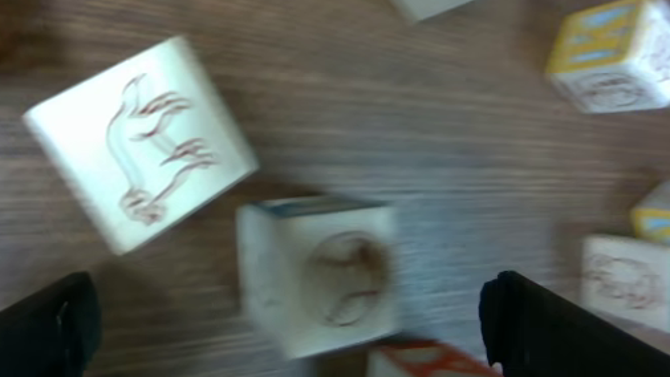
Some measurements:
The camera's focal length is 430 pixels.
To keep away from the baseball cube @ (648,280), should the gripper head left or head right?

left

What depth direction, closer to the camera or farther from it, takes the brown sketch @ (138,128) to the bird cube @ (621,69)?

farther

Which side of the frame should the bird cube @ (621,69) be slid toward to align with the gripper?

left

If we moved the brown sketch instead of the camera, which way sideways would it need to go to be horizontally centred in the photo?

right

If someone slid the bird cube @ (621,69) over to the brown sketch, would it travel up or down in the frame?

down

